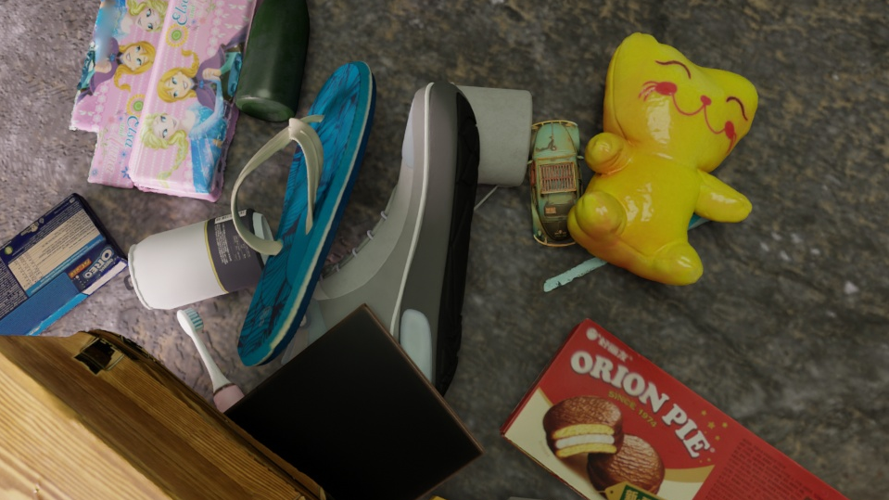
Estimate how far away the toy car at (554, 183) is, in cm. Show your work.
Edge pixels: (552, 120), (557, 247)
True size across the view ~ 10.7 cm
Size in the image = sqrt((557 - 552)**2 + (247 - 120)**2) = 127 px
Focal length ~ 850 px
Depth = focal length * true size / size in the image = 850 * 10.7 / 127 = 71.6 cm
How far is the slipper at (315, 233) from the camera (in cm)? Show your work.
Edge pixels: (344, 64), (259, 366)
True size across the view ~ 24.3 cm
Size in the image = sqrt((344 - 259)**2 + (366 - 64)**2) = 314 px
Depth = focal length * true size / size in the image = 850 * 24.3 / 314 = 65.8 cm
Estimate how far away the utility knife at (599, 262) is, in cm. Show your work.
Edge pixels: (543, 287), (701, 217)
True size across the view ~ 14.5 cm
Size in the image = sqrt((701 - 543)**2 + (287 - 217)**2) = 173 px
Depth = focal length * true size / size in the image = 850 * 14.5 / 173 = 71.2 cm
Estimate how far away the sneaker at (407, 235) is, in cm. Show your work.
Edge pixels: (457, 88), (405, 351)
True size across the view ~ 21.1 cm
Size in the image = sqrt((457 - 405)**2 + (351 - 88)**2) = 268 px
Depth = focal length * true size / size in the image = 850 * 21.1 / 268 = 66.9 cm
